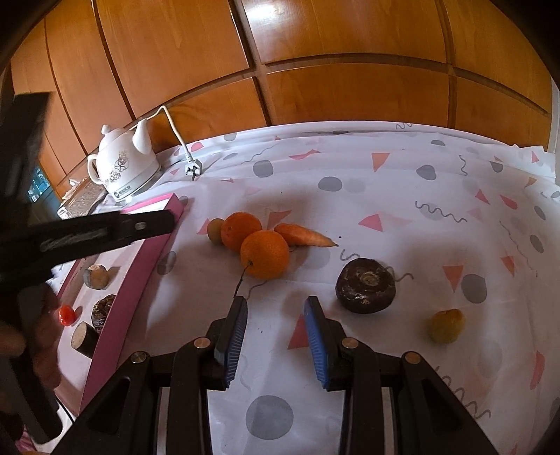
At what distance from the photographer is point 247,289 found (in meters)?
0.179

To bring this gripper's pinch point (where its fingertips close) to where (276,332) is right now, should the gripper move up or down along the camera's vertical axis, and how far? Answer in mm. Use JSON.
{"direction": "down", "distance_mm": 28}

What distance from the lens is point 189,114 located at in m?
0.415

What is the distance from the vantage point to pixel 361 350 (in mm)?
71

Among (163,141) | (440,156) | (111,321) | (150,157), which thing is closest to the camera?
(111,321)

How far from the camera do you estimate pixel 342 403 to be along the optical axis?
10.1 cm

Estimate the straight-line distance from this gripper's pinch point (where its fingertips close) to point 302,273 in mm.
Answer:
56

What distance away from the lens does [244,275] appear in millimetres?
190

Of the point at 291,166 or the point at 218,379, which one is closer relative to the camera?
the point at 218,379

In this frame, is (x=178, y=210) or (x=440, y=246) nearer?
(x=440, y=246)

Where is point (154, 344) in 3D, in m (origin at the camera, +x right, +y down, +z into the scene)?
(-0.105, 0.088, 0.153)

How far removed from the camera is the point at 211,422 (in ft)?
0.340

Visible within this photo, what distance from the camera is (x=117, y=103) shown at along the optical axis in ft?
1.292

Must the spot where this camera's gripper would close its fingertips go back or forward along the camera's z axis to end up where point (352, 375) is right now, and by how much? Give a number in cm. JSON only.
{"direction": "back", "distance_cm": 7.0}

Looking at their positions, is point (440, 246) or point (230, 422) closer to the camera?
point (230, 422)

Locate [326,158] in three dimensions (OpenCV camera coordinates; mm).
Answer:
(69, -115, 267)

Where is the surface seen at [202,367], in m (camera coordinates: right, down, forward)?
(-0.027, 0.046, 0.068)

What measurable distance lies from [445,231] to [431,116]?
292mm

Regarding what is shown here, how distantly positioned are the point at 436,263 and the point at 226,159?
15.07 inches

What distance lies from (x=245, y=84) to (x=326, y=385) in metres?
0.472

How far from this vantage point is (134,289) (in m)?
0.181

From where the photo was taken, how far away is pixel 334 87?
31.2 cm

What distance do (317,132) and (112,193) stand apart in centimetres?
47.7

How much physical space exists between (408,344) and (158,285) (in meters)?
0.232

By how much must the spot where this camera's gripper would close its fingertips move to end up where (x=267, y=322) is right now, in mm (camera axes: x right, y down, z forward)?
(-7, 22, 25)

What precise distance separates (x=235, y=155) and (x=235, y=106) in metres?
0.118

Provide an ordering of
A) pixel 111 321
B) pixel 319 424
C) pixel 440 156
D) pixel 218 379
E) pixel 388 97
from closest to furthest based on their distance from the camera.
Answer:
pixel 218 379 → pixel 319 424 → pixel 111 321 → pixel 440 156 → pixel 388 97
